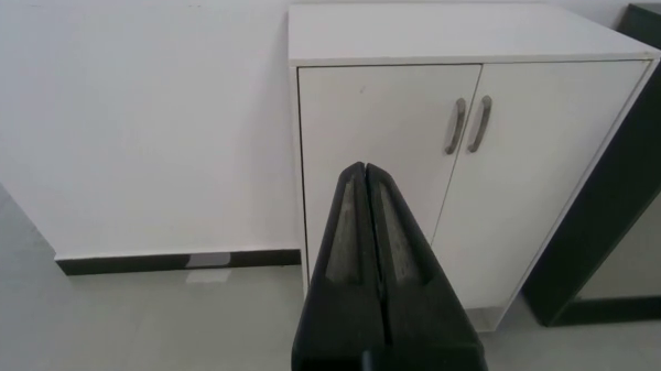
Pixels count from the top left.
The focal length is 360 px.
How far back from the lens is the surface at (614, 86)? Approx. 56.2cm
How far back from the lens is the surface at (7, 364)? Approx. 91.2cm
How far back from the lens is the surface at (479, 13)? Approx. 66.8cm
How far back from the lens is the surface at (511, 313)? Approx. 106.2cm
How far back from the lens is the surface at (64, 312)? Approx. 101.8cm
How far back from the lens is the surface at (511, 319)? Approx. 105.0cm
